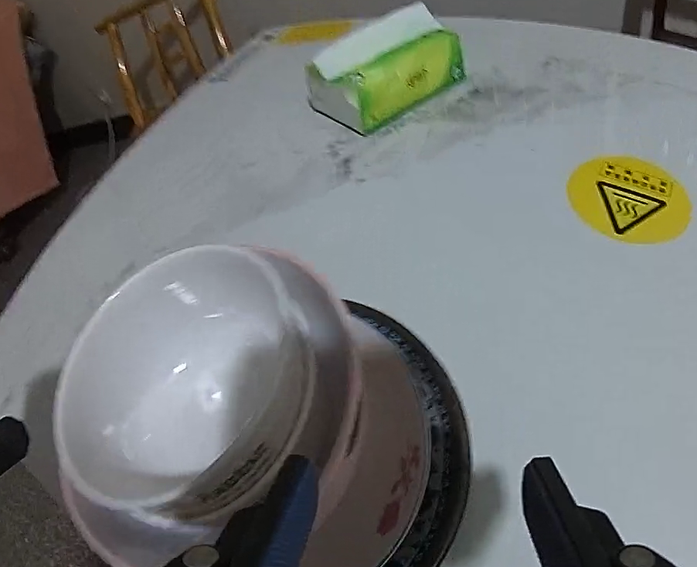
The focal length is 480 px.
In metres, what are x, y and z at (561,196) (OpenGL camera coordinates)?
(0.153, 0.067, -0.320)

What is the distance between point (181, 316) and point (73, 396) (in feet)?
0.206

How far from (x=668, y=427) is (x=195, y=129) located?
573mm

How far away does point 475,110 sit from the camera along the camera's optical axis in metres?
0.413

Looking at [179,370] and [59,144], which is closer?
[179,370]

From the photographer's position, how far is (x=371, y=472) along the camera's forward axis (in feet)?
0.734

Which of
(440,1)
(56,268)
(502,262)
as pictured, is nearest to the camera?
(502,262)

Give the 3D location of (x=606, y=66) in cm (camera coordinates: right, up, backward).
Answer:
(26.7, 24.6, -42.2)

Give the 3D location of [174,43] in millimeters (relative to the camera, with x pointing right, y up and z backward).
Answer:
(-572, 765, -1306)

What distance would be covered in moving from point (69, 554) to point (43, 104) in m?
2.267

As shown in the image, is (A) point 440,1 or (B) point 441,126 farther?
(A) point 440,1

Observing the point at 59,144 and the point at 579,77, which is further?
the point at 59,144

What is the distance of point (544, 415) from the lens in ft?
0.748

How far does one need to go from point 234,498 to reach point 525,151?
1.097 feet

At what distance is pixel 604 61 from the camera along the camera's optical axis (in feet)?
1.404

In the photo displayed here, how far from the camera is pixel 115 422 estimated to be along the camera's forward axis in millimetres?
189

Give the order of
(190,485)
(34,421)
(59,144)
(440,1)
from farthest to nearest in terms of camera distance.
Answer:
(59,144), (440,1), (34,421), (190,485)

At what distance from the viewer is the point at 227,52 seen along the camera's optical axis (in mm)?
1218

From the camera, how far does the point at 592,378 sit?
0.231 metres

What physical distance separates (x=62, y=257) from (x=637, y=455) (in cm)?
57.3

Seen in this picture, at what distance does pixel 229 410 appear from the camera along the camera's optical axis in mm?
207

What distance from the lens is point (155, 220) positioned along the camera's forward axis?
1.481ft

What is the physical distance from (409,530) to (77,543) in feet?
3.594
